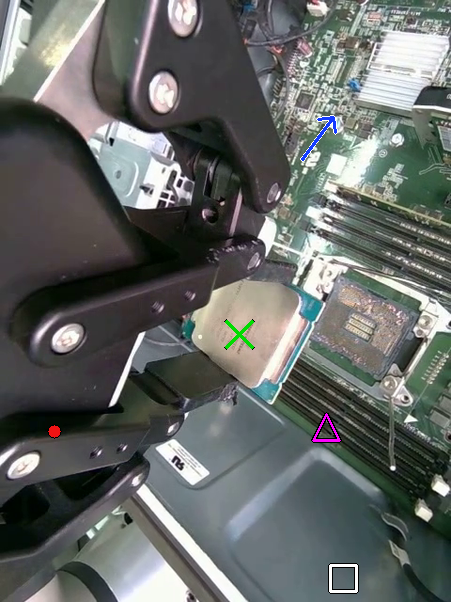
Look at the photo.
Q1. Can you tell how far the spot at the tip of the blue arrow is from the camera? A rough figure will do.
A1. 27 cm.

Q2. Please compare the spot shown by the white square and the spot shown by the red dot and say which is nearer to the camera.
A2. The closer one is the spot shown by the red dot.

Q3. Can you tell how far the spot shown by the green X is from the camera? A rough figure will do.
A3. Roughly 15 cm.

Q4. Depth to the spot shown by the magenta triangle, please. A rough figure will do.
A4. Depth: 27 cm.

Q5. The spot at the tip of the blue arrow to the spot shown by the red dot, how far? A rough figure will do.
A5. That's roughly 27 cm.

